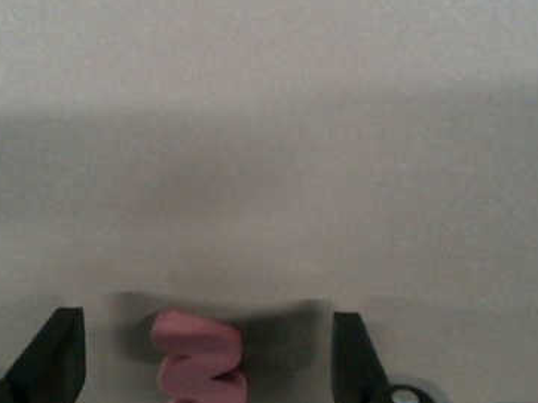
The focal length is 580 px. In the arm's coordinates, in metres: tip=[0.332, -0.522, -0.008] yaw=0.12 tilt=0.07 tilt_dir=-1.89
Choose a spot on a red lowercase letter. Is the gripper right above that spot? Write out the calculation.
Red lowercase letter: pixel (198, 374)
Where the gripper would land: (207, 352)
Gap right in the picture ≈ -0.002 m
Gap up in the picture ≈ -0.004 m
Picture right, in the arm's axes = (cos(yaw), sin(yaw)) = (cos(0.12), sin(0.12)) = (0.993, 0.120)
Picture up, in the arm's axes = (-sin(yaw), cos(yaw)) = (-0.120, 0.993)
Move = gap right × picture right + gap up × picture up = -0.002 × (0.993, 0.120) + (-0.004) × (-0.120, 0.993) = (-0.002, -0.004) m
Target = tip + move = (0.332, -0.522) + (-0.002, -0.004) = (0.330, -0.526) m
Distance to move = √((-0.002)² + (-0.004)²) = 0.004 m
Lined up (within 0.02 m)? 0.004 < 0.02, so yes
